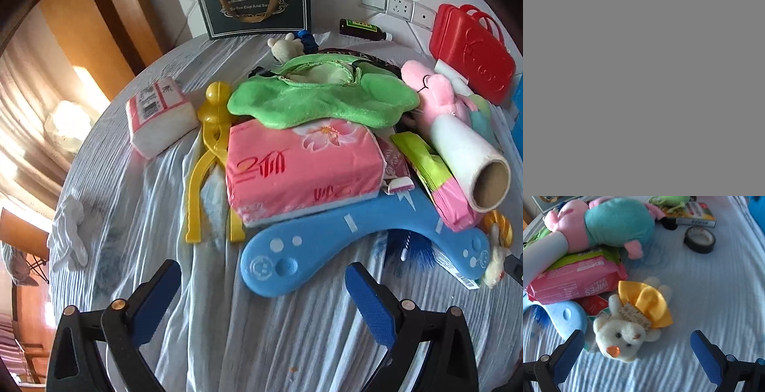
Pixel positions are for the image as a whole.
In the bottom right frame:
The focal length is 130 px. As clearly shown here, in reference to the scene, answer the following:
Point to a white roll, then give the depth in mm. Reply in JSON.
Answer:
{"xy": [534, 260], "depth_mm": 119}

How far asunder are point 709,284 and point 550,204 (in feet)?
2.346

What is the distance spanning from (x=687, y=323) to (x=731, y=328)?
6.8 centimetres

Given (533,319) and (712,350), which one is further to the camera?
(533,319)

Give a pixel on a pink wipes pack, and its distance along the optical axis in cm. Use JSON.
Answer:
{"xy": [578, 280], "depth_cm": 14.6}

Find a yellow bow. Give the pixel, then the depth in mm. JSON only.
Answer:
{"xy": [650, 304], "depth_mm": 140}

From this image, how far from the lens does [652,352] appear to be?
144 mm

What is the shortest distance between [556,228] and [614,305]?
0.162 meters

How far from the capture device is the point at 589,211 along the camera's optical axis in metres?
0.151

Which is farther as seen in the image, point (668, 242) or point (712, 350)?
point (668, 242)

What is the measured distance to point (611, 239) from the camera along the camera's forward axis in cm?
16.6

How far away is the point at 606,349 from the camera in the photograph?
4.66 inches

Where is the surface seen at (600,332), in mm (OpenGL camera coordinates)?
(-45, -41, -124)

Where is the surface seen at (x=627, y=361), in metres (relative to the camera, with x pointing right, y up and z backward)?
(-0.018, -0.078, -0.133)

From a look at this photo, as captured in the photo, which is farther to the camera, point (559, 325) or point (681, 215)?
point (681, 215)

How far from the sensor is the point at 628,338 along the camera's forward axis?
0.118m

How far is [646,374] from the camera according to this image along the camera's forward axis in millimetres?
133

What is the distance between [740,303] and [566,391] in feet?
0.971

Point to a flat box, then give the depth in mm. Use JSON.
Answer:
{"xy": [696, 214], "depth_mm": 209}

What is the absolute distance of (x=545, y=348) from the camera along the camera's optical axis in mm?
157

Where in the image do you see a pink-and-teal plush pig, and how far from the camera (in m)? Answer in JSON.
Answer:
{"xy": [608, 222], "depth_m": 0.150}

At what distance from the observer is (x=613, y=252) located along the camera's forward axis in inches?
7.37
